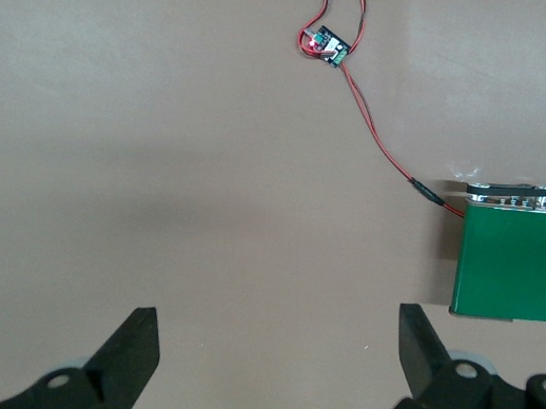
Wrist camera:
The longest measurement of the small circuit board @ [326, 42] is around 5.1 centimetres.
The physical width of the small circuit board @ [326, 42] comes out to 3.5 centimetres.
